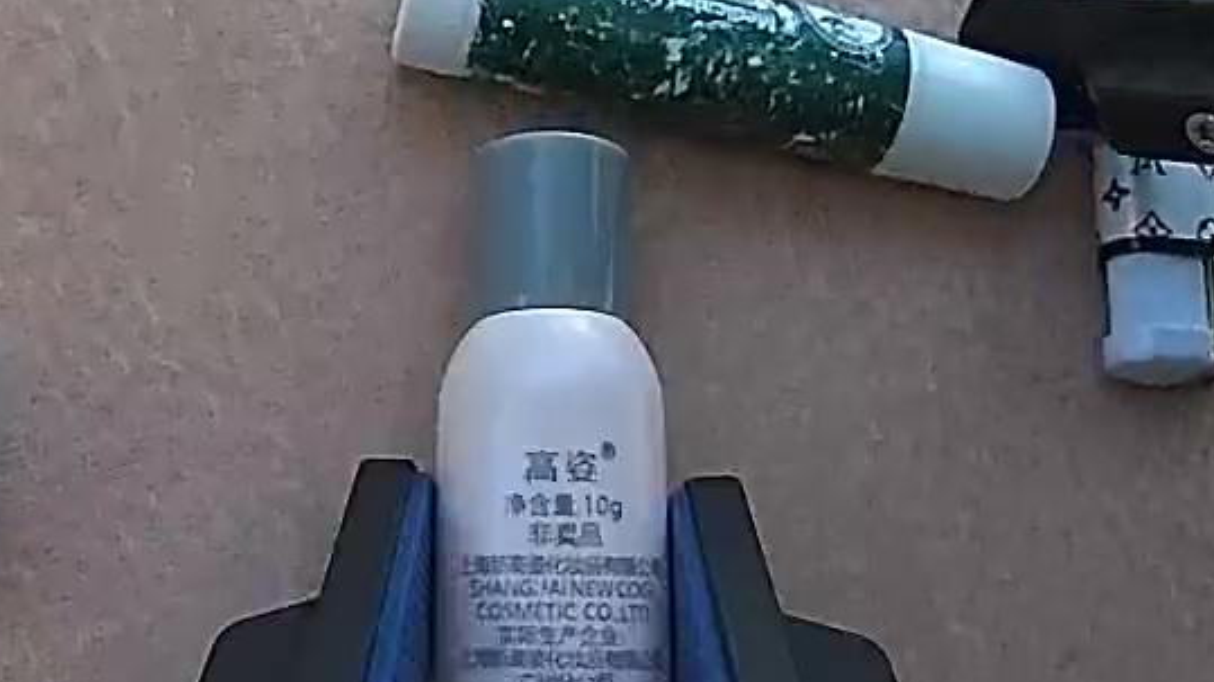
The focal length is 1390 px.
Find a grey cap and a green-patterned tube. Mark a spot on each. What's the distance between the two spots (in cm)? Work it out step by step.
Grey cap: at (546, 187), depth ~ 12.6 cm
Green-patterned tube: at (496, 5), depth ~ 13.1 cm
Difference in the image plane ~ 1.8 cm
Depth difference = 13.1 - 12.6 = 0.5 cm
Distance = sqrt(difference in the image plane**2 + depth difference**2) = sqrt(1.8**2 + 0.5**2) = 1.9 cm
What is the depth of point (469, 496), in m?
0.113
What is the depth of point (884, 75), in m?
0.137
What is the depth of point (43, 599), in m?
0.116
